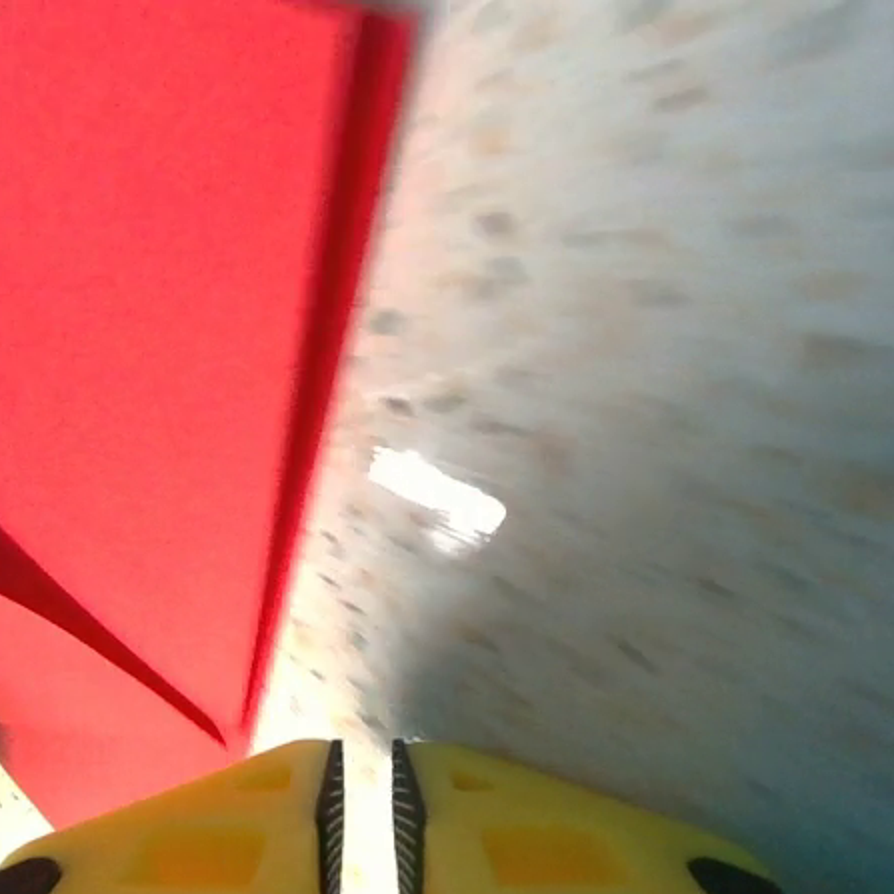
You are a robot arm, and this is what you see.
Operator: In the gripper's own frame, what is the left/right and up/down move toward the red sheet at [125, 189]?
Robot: Left by 29 mm and up by 63 mm
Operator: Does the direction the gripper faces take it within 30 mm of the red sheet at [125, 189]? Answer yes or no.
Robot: No
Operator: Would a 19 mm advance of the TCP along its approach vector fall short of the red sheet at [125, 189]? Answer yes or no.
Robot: Yes
